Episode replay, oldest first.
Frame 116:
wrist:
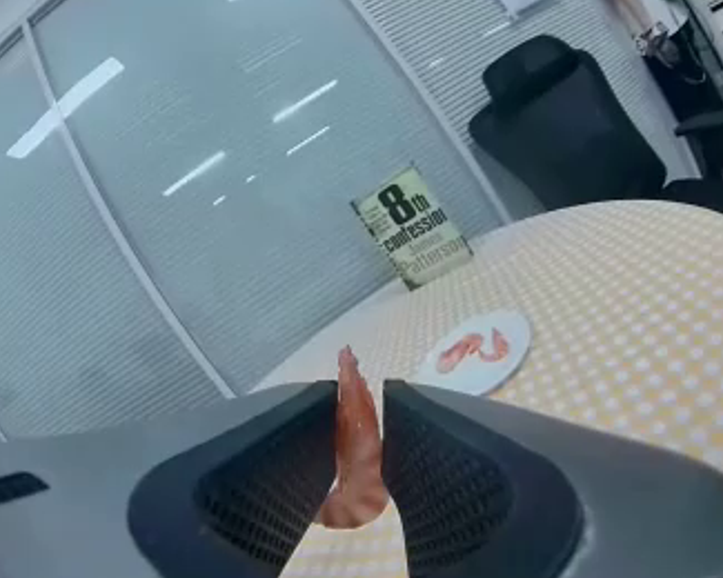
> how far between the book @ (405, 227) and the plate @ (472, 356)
about 37.9 centimetres
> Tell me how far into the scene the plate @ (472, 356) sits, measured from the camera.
about 41.3 centimetres
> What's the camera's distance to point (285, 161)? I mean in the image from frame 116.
about 96.9 centimetres
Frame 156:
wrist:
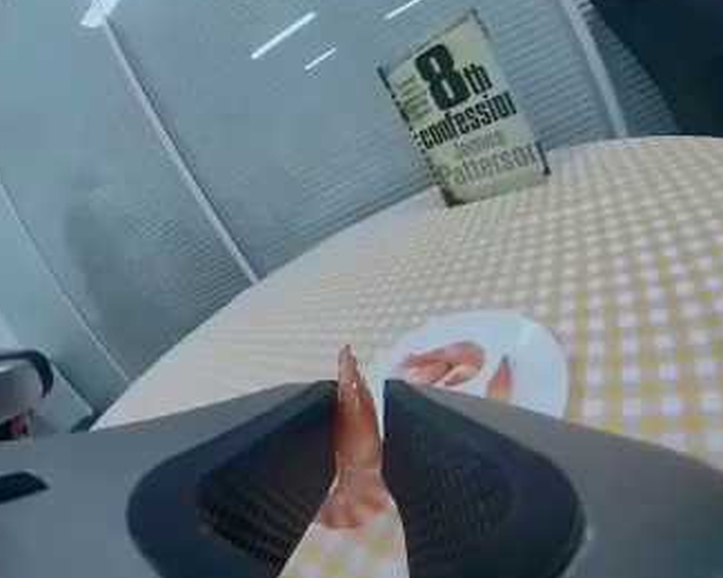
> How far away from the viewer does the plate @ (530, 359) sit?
about 20.0 centimetres
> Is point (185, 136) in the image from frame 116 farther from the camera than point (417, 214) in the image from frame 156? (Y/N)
Y
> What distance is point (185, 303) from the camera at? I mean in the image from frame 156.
about 116.4 centimetres
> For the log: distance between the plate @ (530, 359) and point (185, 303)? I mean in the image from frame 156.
about 121.7 centimetres
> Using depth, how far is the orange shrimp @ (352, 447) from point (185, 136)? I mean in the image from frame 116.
about 110.5 centimetres
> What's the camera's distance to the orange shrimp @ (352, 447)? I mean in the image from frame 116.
about 11.3 centimetres
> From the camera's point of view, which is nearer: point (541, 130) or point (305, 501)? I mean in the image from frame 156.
point (305, 501)
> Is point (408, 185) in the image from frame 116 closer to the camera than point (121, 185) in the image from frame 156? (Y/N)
Y
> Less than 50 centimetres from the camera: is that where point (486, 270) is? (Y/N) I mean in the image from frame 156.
Y
